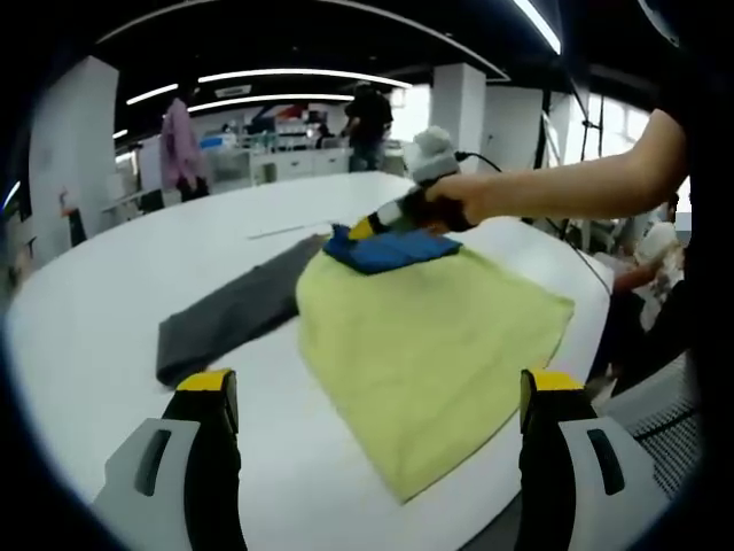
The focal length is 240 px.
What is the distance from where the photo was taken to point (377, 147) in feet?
7.410

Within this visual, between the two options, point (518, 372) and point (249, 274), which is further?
point (249, 274)

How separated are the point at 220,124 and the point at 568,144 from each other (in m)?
7.402

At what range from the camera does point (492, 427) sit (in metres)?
0.160

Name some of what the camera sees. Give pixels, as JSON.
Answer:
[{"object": "white round tabletop", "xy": [103, 310]}]

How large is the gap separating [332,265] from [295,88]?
21.057 ft

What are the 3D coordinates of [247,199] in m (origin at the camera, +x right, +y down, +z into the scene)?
(-0.454, -0.249, 0.737)

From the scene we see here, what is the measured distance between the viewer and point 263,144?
4773 mm

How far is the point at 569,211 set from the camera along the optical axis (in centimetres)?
20.5

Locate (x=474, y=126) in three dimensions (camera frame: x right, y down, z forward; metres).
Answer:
(1.769, -2.613, 3.614)

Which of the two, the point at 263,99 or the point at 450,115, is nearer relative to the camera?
the point at 450,115

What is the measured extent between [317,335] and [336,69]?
18.515ft

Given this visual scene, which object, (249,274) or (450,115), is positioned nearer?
(249,274)

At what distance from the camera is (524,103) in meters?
3.119

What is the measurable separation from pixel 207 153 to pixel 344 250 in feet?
7.211

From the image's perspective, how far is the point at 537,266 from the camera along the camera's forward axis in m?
0.413

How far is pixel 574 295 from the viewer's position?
1.077 ft

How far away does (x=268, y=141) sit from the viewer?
15.721ft
